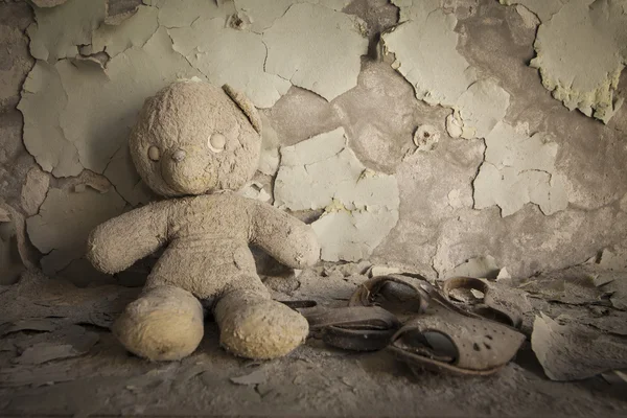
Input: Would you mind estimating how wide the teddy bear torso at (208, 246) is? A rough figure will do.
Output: around 11 cm
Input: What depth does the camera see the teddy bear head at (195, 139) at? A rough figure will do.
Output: around 53 cm
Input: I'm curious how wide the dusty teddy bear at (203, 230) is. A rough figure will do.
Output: around 22 cm
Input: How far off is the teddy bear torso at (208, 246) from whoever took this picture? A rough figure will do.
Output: around 53 cm
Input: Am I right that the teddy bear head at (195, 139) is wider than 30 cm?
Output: nope
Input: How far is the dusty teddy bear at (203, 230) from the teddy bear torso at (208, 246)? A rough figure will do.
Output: around 2 cm
